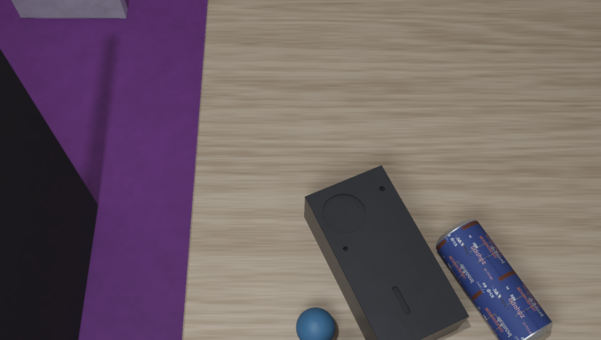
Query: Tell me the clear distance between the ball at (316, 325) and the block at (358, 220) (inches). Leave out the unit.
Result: 1.0
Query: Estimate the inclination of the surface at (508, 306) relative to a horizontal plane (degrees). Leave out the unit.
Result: 22
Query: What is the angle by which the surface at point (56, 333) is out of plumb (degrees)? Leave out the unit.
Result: 0
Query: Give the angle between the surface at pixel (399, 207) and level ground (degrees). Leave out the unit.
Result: 0
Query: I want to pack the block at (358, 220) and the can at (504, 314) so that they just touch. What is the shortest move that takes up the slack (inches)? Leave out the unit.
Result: 0.7
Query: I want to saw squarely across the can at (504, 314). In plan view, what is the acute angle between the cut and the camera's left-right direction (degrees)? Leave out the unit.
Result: 31
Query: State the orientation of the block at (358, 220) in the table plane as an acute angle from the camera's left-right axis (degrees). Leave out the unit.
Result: 65
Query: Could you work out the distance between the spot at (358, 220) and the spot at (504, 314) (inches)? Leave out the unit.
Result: 6.7
